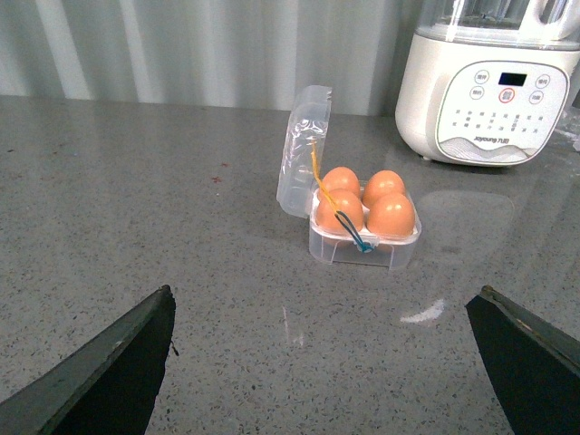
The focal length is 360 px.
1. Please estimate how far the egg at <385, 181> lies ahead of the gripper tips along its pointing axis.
24.4cm
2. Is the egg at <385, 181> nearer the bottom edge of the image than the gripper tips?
No
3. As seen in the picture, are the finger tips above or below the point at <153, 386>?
Above
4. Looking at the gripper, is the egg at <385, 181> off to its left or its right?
Right
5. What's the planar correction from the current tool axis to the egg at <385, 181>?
Right 8.4cm and down 7.0cm
